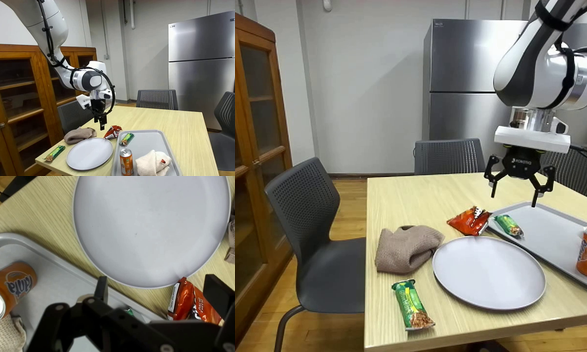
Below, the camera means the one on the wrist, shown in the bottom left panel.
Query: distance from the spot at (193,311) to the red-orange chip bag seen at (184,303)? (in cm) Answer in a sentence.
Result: A straight line from the spot at (193,311) to the red-orange chip bag seen at (184,303) would be 2.0 centimetres long.
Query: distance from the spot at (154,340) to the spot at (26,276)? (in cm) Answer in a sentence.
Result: A straight line from the spot at (154,340) to the spot at (26,276) would be 26.3 centimetres long.
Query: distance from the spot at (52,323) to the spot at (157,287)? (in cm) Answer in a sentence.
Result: A straight line from the spot at (52,323) to the spot at (157,287) would be 26.0 centimetres long.
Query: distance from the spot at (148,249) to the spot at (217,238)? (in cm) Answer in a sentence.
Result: A straight line from the spot at (148,249) to the spot at (217,238) would be 12.4 centimetres long.
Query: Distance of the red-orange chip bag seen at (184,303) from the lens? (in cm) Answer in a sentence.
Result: From the viewpoint of this photo, the red-orange chip bag seen at (184,303) is 29.7 centimetres away.
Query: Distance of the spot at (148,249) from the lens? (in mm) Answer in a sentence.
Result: The spot at (148,249) sits 322 millimetres from the camera.
